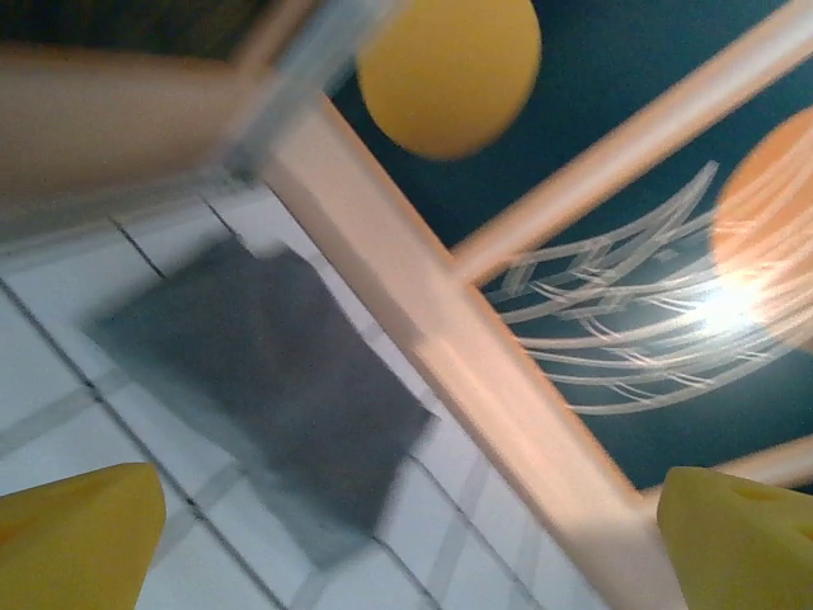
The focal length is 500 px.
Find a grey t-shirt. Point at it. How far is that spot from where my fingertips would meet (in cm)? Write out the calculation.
Where the fingertips would meet: pixel (411, 491), depth ≈ 9.4 cm
Grey t-shirt: pixel (267, 369), depth ≈ 38.7 cm
Ahead = object depth - fingertip depth = 38.7 - 9.4 = 29.3 cm
Right of the fingertips ≈ -10.7 cm
Down from the fingertips ≈ 1.3 cm
Distance = √(ahead² + right² + down²) = √(29.3² + (-10.7)² + 1.3²) = 31.2 cm
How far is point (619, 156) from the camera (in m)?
0.450
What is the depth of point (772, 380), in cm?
47.3
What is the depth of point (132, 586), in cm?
8.6
